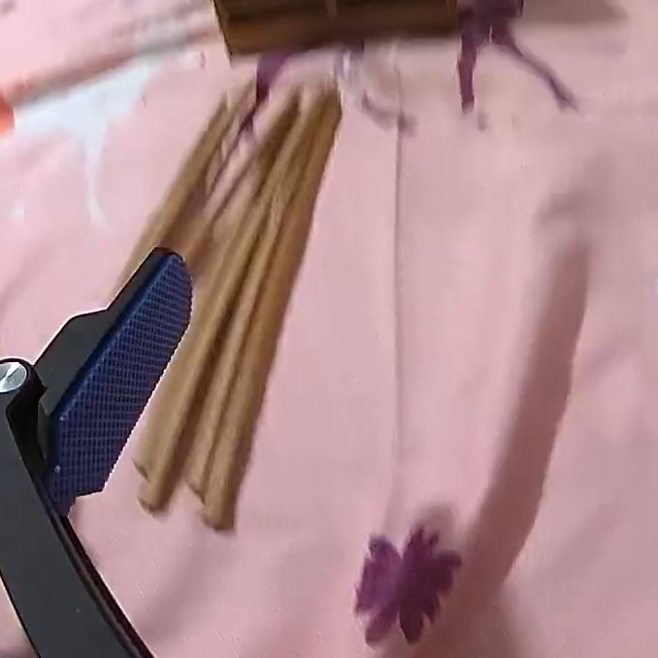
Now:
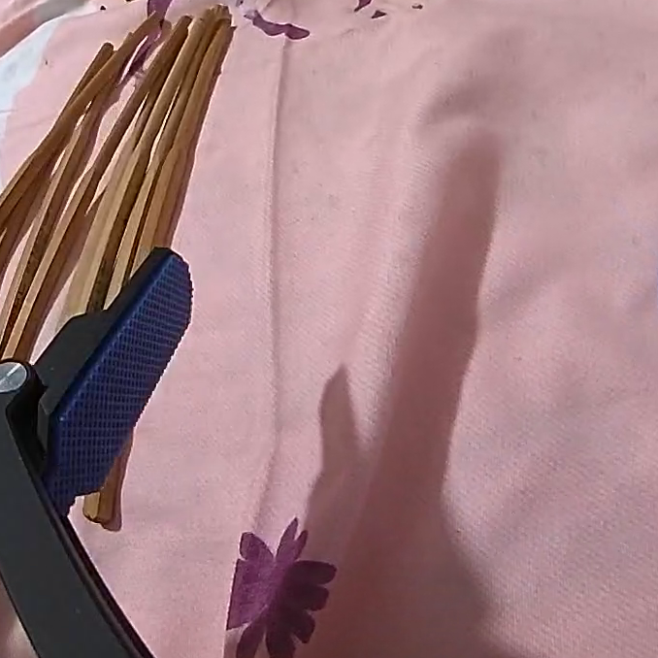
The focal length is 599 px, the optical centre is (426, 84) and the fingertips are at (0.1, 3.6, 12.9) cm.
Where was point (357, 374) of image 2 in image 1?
[474, 420]
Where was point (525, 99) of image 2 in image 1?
[613, 212]
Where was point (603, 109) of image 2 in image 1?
out of view
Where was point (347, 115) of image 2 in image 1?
[459, 208]
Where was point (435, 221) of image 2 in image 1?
[541, 305]
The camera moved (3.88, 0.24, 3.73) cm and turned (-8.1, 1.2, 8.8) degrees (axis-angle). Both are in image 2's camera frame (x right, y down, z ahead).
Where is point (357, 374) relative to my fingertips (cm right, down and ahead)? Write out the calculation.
Same point in image 1: (474, 420)
Lens distortion: too large to triangulate
Depth by eye ≈ 12.5 cm
Right of the camera ≈ -1.6 cm
Down from the camera ≈ 6.7 cm
From the fingertips = (right, down, depth) - fingertips = (-1.6, 6.7, 12.5) - (0.1, 3.6, 12.9) = (-1.7, 3.1, -0.4) cm
Would closing now pinch that exact spot? no
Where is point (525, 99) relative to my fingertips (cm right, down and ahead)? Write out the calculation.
Same point in image 1: (613, 212)
Lens distortion: too large to triangulate
Depth by eye ≈ 17.8 cm
Right of the camera = (x - centre x) · depth / focal length = (525 - 426) · 17.8 / 599 = 2.9 cm
Down from the camera = (y - centre y) · depth / focal length = (99 - 84) · 17.8 / 599 = 0.4 cm
From the fingertips = (right, down, depth) - fingertips = (2.9, 0.4, 17.8) - (0.1, 3.6, 12.9) = (2.8, -3.2, 4.9) cm
Would closing now pinch that exact spot? no
